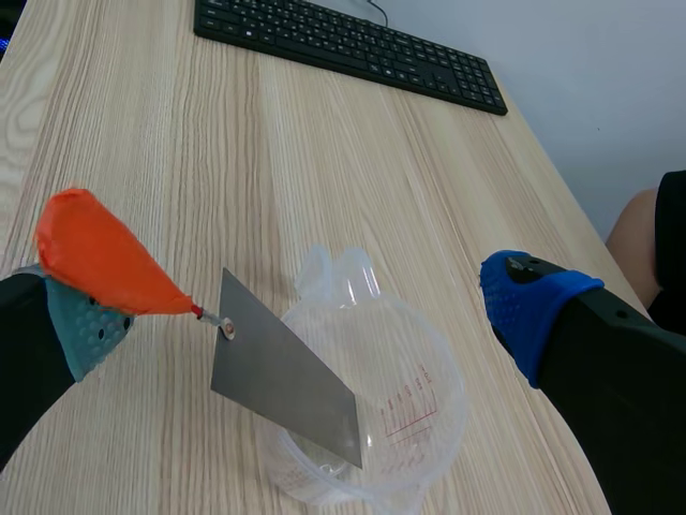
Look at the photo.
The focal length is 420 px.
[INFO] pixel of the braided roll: Not visible.
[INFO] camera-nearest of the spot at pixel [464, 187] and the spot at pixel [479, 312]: The spot at pixel [479, 312].
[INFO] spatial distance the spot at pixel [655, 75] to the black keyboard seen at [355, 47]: 41.0 centimetres.
